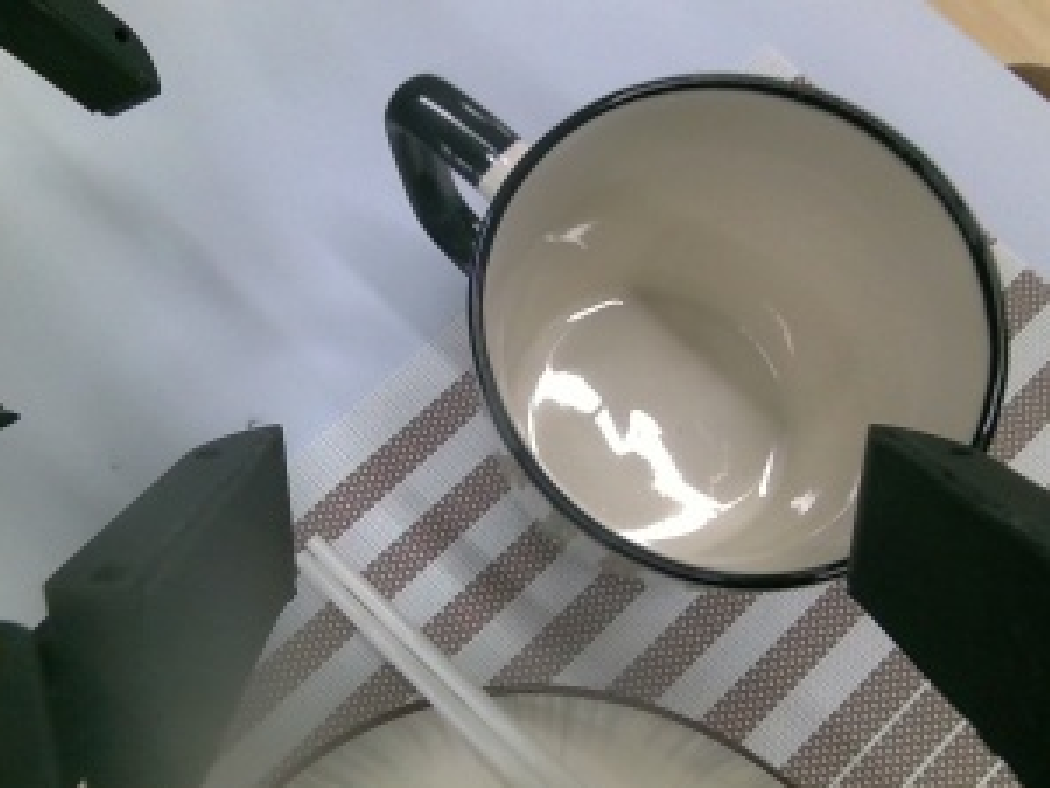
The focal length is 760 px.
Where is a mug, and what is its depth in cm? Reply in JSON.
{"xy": [722, 253], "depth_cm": 18.7}
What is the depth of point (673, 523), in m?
0.21
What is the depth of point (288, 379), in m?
0.23
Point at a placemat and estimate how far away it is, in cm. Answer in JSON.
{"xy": [778, 667], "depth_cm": 20.5}
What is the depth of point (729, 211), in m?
0.17
